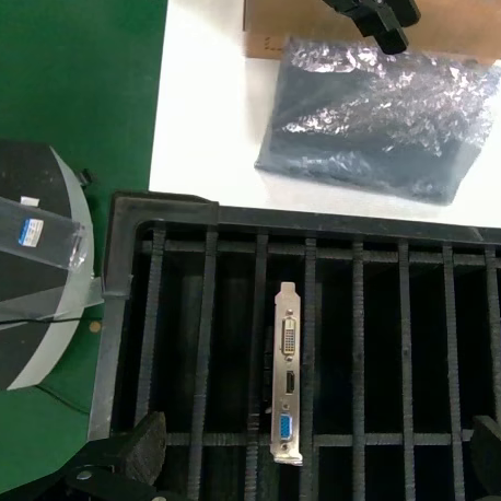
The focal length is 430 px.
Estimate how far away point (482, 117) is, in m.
0.479
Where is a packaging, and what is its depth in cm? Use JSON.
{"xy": [366, 118], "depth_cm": 46.6}
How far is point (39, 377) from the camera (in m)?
0.898
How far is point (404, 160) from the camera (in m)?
0.481
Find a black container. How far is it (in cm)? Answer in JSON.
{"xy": [437, 326], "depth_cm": 36.3}
